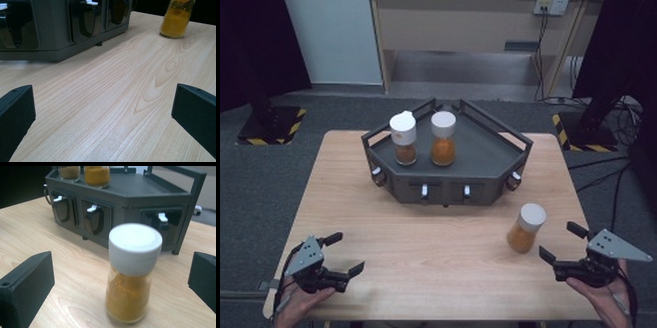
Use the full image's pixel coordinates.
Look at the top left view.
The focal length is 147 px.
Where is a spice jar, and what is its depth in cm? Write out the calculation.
Location: (177, 18)
Opposite edges: (165, 13), (188, 21)
Apparent span = √((188 − 165)² + (21 − 13)²) = 24 px
True span ≈ 6.4 cm
Depth = focal length × true span / apparent span = 147 × 6.4 / 24 = 39.2 cm
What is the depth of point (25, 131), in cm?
8.4
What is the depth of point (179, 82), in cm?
24.8
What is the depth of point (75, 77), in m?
0.26
